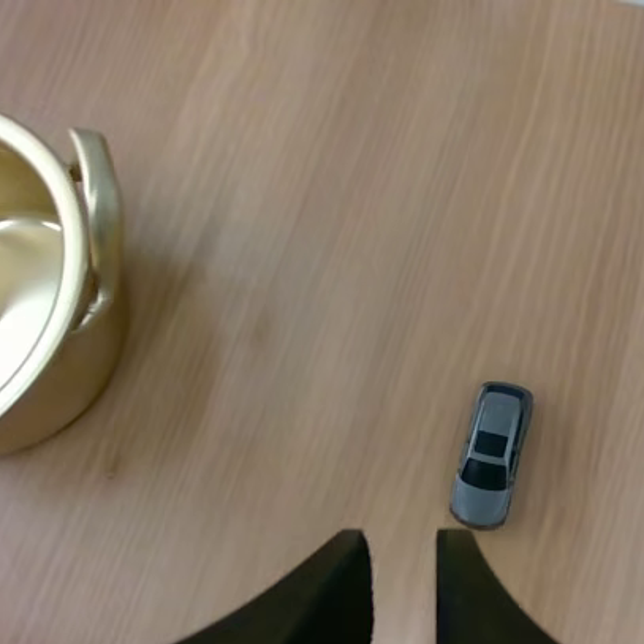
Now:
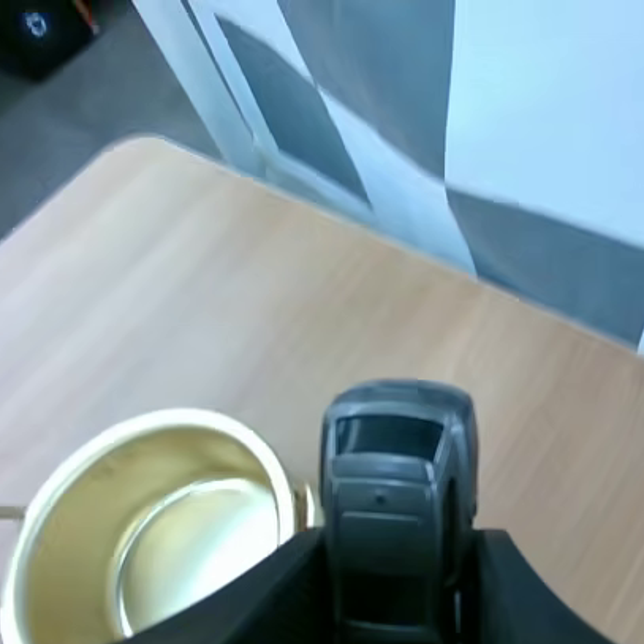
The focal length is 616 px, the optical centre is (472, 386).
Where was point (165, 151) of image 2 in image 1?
out of view
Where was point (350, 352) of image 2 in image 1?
[111, 44]
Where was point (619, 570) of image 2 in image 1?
[494, 192]
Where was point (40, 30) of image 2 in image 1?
out of view
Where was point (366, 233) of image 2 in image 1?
out of view
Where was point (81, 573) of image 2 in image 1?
out of view
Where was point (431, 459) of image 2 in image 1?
moved
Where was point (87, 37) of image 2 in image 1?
out of view
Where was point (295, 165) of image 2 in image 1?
out of view
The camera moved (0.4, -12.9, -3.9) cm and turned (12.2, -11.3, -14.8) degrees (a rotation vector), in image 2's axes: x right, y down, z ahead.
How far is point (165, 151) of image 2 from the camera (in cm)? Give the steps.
Same point in image 1: out of view, so can't triangulate
Depth by eye: about 59.2 cm
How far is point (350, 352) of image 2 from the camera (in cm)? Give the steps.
Same point in image 1: (111, 44)
Lens distortion: small
Corrected for the turn = (111, 44) rotated by (-12.2, 11.3, 14.8) degrees = (348, 165)
Parallax in y = 165 - 352 = -187 px
Pixels from centre = 165 - 386 = -221 px
Depth = (focal length * move down - pixels from centre * move ahead) / parallax = (616 * (-12.9) - (-221) * (-3.9)) / (-187) = (-7946.4 - 861.9) / (-187) = -8808.3 / (-187) = 47.1 cm
